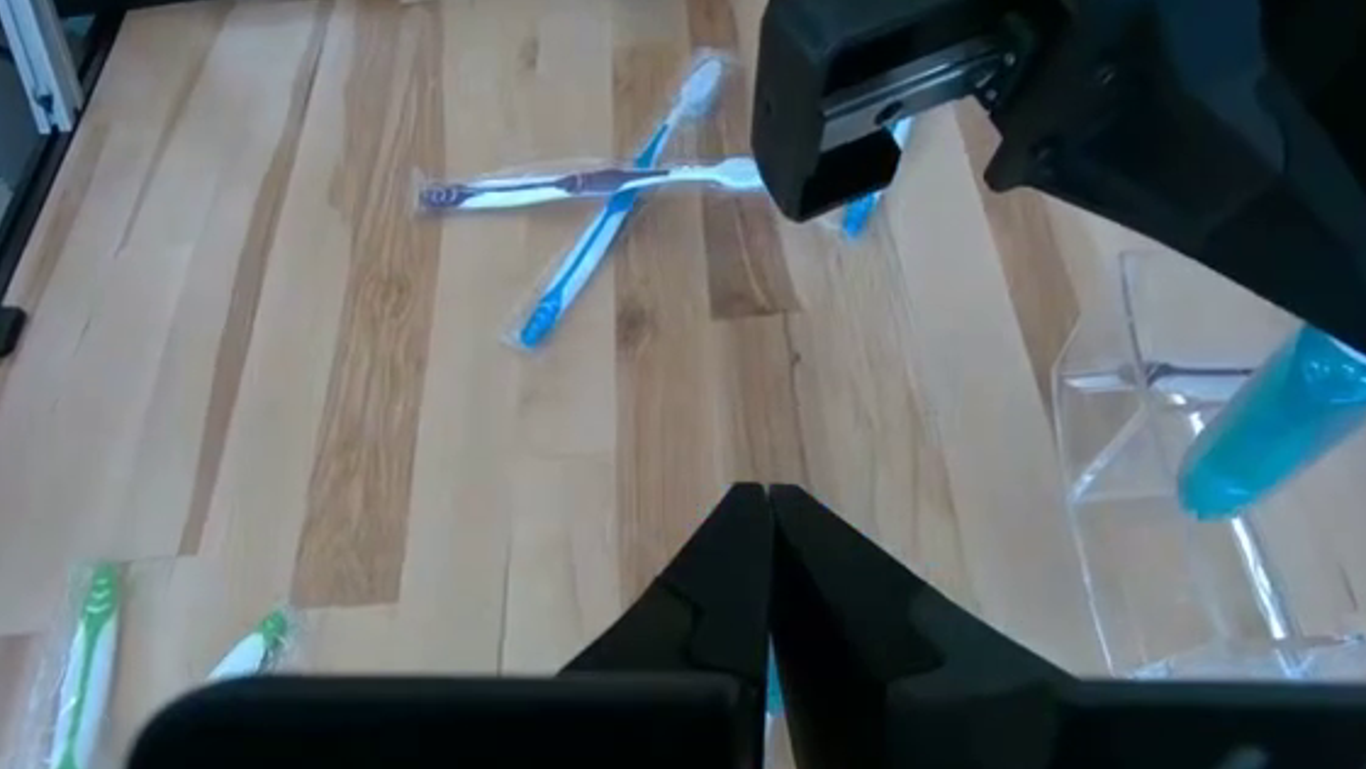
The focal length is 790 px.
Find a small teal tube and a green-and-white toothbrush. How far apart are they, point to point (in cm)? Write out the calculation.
Small teal tube: at (1316, 390), depth ≈ 15.3 cm
Green-and-white toothbrush: at (93, 646), depth ≈ 30.6 cm
Gap across the image ≈ 37.1 cm
Depth gap = 30.6 - 15.3 = 15.3 cm
Straight-line distance = √(gap across the image² + depth gap²) = √(37.1² + 15.3²) = 40.1 cm
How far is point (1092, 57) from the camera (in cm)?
13.0
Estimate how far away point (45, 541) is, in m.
0.335
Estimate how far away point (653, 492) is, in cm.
31.9
